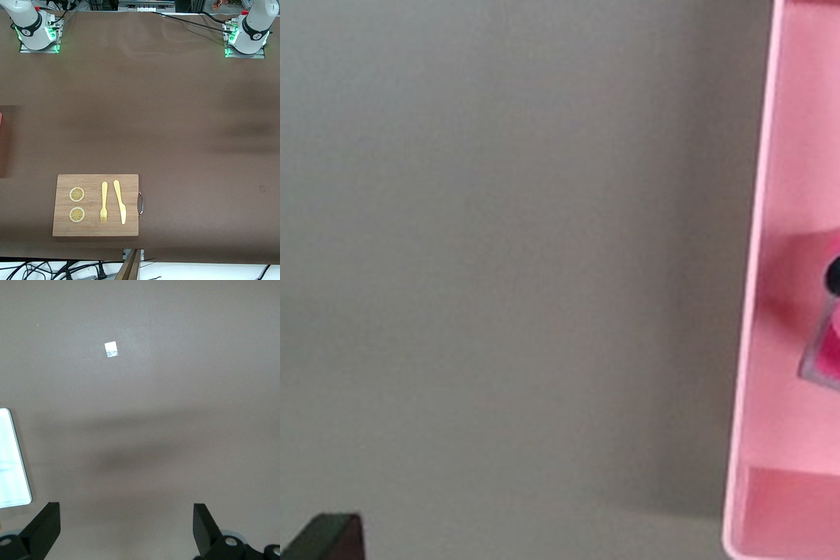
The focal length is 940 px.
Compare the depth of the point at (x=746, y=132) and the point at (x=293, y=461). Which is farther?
point at (x=293, y=461)
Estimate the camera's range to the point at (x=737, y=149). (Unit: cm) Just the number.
55.5
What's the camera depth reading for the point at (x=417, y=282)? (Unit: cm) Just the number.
61.0
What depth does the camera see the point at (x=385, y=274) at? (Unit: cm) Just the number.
61.2
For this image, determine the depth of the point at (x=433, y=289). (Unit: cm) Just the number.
60.9
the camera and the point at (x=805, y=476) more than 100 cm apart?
No.
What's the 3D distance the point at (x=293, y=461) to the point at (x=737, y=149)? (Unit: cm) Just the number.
35.2
